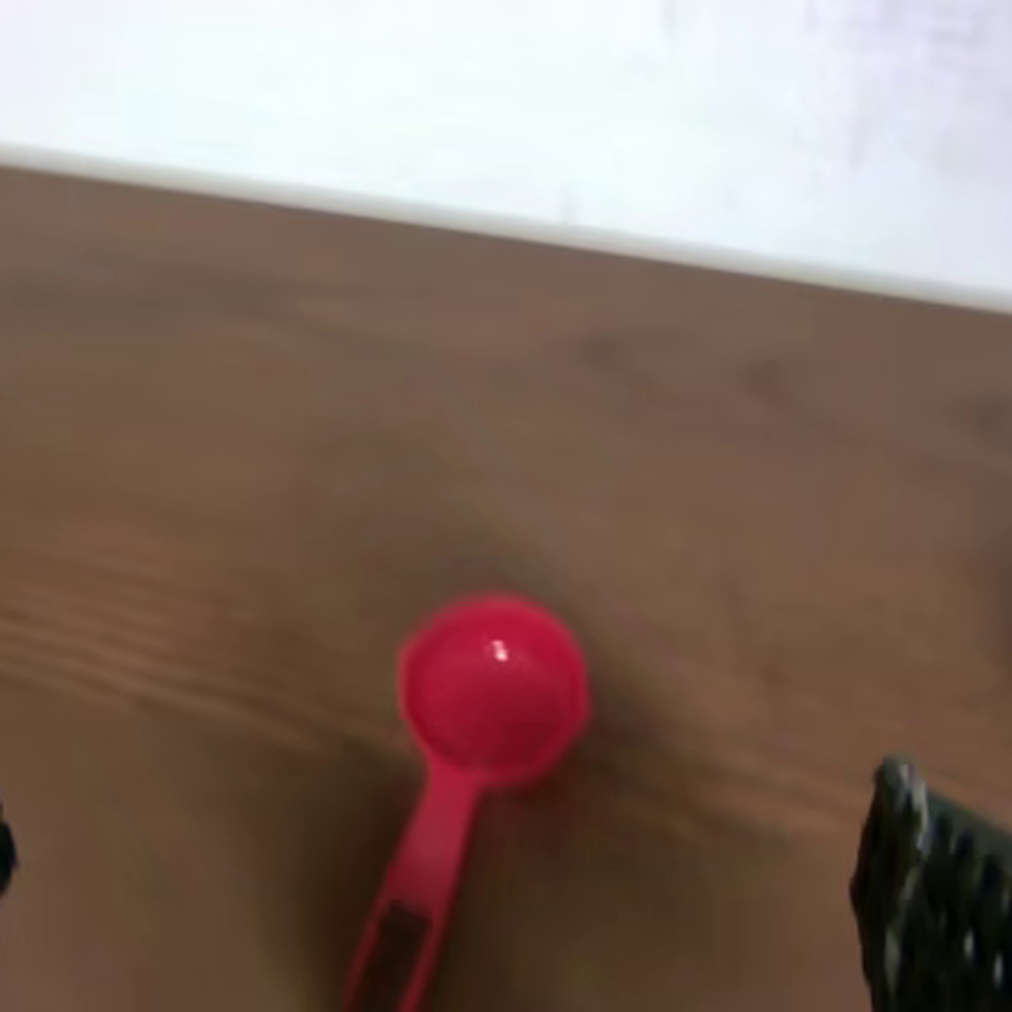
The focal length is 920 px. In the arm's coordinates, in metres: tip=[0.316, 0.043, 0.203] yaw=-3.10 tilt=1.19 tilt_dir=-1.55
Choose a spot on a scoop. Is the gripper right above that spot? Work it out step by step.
Scoop: pixel (493, 659)
Spot straight below the gripper: below the image
Offset right in the image: about 0.027 m
Offset up in the image: about 0.144 m
Image right, in the arm's axes = (cos(yaw), sin(yaw)) = (cos(-3.10), sin(-3.10)) = (-0.999, -0.042)
Image up, in the arm's axes = (-sin(yaw), cos(yaw)) = (0.042, -0.999)
Move = offset right * image right + offset up * image up = 0.027 * (-0.999, -0.042) + 0.144 * (0.042, -0.999) = (-0.021, -0.145) m
Goal = tip + move = (0.316, 0.043) + (-0.021, -0.145) = (0.295, -0.102) m
Length of the move = sqrt((-0.021)^2 + (-0.145)^2) = 0.147 m
Lined up (within 0.02 m)? 0.147 >= 0.02, so no
